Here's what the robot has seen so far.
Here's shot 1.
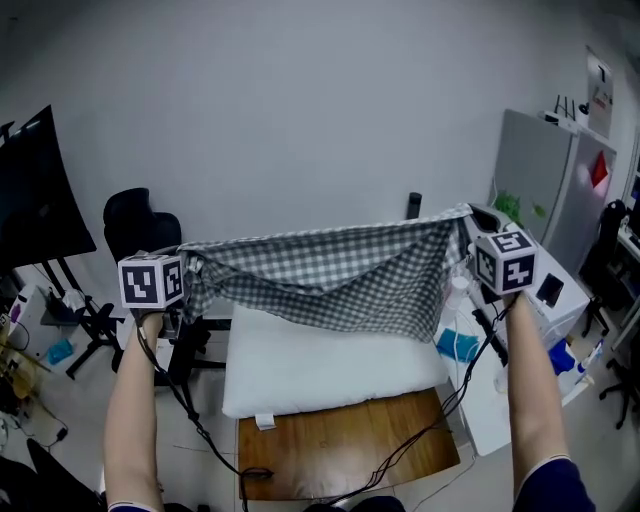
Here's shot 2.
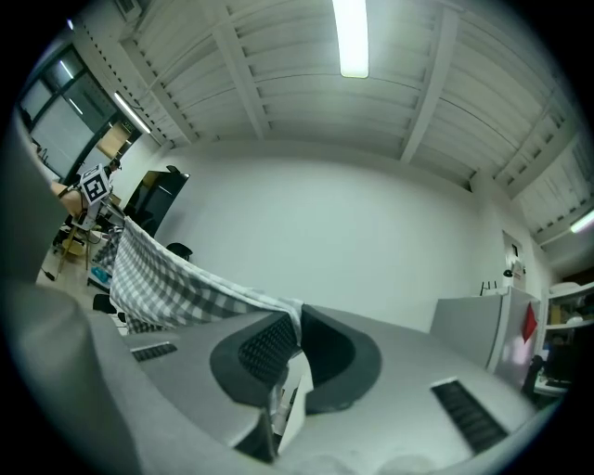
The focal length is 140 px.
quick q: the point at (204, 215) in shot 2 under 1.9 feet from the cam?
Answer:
no
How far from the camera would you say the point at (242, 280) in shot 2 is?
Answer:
3.1 feet or so.
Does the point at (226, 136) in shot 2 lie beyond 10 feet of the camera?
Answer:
no
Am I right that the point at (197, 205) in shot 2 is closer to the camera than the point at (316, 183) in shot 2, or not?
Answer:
no
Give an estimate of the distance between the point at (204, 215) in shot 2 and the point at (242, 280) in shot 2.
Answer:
I'd say 2.7 feet.
